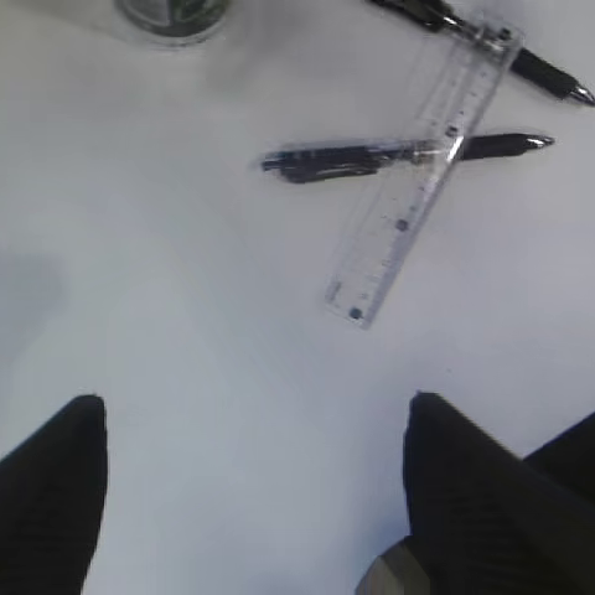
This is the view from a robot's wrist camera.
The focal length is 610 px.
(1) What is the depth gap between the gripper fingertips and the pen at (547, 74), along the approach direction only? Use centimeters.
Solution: 22.1cm
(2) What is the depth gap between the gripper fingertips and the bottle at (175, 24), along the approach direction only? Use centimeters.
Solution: 17.4cm
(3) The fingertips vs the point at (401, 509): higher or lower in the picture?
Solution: Higher
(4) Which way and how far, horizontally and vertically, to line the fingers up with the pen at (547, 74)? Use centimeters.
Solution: Right: 14.6cm, up: 5.7cm
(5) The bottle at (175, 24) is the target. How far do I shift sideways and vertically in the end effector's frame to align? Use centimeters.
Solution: Left: 3.2cm, up: 7.9cm
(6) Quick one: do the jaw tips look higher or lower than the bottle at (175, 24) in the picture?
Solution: Lower
